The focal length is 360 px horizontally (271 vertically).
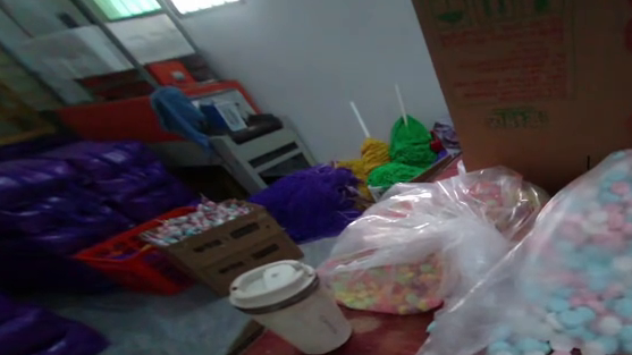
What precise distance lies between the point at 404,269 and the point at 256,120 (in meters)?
2.31

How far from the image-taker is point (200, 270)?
1.81 m

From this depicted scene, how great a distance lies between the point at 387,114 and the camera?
216.4 centimetres

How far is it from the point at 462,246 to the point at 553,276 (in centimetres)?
11.9

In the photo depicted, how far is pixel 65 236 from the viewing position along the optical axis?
7.516 ft

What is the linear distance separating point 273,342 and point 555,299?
0.38m

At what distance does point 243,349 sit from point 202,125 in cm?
218.8

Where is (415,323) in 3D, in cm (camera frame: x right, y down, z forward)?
(10.7, 24.4, 43.7)

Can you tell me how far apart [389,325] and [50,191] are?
202.5 cm

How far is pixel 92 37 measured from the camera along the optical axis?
2438mm

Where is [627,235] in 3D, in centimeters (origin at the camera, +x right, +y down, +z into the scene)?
(34.5, 7.2, 33.2)

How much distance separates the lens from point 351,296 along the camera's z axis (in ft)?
1.75

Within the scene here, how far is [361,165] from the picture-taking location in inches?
93.39

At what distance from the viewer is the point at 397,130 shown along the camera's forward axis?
6.943ft

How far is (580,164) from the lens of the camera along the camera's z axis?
21.27 inches

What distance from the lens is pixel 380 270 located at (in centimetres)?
53.5

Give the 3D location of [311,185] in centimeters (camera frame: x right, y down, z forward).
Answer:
(-2.7, 5.8, 229.5)
